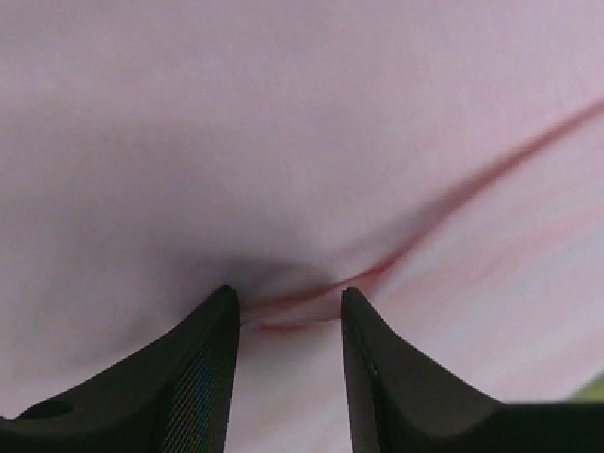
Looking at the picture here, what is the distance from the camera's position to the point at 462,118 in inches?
5.92

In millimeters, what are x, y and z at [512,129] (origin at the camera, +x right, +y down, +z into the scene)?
(57, -26, 157)

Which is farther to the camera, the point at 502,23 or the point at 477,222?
the point at 477,222

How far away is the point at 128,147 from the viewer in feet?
0.425

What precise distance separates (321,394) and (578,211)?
0.316ft

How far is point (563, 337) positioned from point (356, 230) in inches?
3.61

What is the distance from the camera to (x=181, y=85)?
0.127m

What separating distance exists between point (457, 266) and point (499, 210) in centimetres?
2.0

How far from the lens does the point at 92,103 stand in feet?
0.405

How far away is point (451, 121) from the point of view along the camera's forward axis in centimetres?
15.0

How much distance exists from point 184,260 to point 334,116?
0.051 metres

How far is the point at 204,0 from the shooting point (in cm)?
12.1

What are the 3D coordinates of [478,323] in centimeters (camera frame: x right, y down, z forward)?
(5.5, 3.0, 18.0)

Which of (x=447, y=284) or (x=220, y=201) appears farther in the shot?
(x=447, y=284)

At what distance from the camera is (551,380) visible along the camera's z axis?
0.201m

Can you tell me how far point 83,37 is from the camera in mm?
118

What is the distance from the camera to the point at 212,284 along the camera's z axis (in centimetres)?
15.0

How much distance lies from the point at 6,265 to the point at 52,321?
0.018 meters

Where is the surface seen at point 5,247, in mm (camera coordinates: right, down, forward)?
(-67, 5, 131)

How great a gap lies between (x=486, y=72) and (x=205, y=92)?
71mm

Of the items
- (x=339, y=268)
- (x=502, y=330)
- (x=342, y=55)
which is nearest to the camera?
(x=342, y=55)

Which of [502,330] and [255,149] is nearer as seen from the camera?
[255,149]

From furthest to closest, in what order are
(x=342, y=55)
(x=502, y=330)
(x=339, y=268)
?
1. (x=502, y=330)
2. (x=339, y=268)
3. (x=342, y=55)
